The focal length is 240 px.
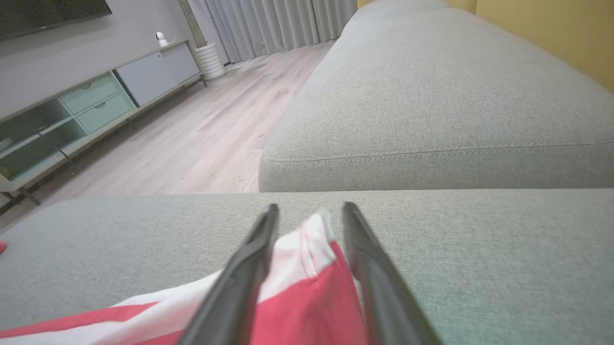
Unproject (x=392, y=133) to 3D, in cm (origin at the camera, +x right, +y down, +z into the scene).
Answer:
(12.1, -8.2, 33.6)

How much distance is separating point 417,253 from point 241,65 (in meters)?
3.689

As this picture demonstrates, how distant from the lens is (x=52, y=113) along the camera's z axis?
1.468m

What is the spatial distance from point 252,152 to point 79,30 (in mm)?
2002

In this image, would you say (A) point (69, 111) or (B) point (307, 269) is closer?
(B) point (307, 269)

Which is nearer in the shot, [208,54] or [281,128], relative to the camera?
[281,128]

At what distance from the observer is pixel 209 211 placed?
26.0cm

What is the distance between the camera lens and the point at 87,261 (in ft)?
0.766

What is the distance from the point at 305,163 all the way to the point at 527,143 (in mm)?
284

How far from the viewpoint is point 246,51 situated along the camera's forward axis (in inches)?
133.45

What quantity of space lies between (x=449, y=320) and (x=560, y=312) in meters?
0.054

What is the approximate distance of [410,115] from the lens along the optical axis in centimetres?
34.5

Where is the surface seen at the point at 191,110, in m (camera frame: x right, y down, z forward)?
(-1.035, -0.724, 2.086)

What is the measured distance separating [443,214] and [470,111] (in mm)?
218

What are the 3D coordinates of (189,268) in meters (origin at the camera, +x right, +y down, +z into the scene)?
(-0.097, 0.063, 0.191)

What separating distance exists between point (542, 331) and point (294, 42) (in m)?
3.717

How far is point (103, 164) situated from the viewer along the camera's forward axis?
5.309 ft

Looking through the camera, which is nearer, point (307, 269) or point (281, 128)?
point (307, 269)

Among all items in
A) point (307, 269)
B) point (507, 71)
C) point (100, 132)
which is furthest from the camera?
point (100, 132)

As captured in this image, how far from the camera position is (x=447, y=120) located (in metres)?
0.319

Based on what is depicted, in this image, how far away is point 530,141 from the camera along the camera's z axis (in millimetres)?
273

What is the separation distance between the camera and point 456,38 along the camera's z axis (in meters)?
0.549

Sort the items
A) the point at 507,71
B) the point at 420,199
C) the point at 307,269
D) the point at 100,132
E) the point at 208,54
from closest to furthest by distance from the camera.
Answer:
1. the point at 307,269
2. the point at 420,199
3. the point at 507,71
4. the point at 100,132
5. the point at 208,54
